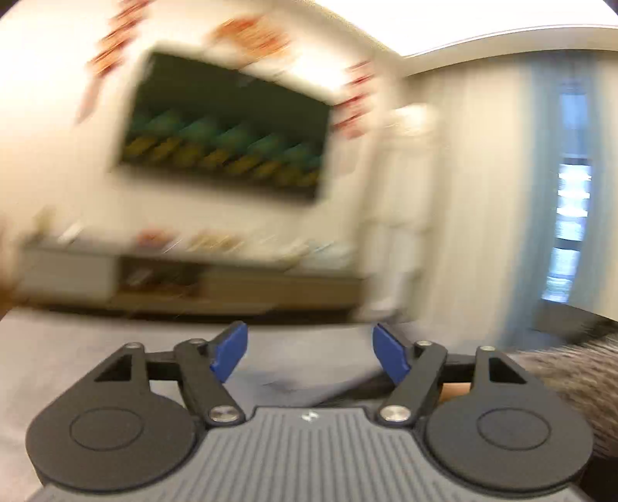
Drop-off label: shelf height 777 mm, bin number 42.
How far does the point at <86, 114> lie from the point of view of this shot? 1.2 m
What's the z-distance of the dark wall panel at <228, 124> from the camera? 1.6 m
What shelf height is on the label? 777 mm
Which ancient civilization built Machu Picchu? The Inca
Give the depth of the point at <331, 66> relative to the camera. 1.8 m
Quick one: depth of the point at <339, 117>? 1.9 m
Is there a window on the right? Yes, there is a bright window on the right.
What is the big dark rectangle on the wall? A television screen
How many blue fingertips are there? Two
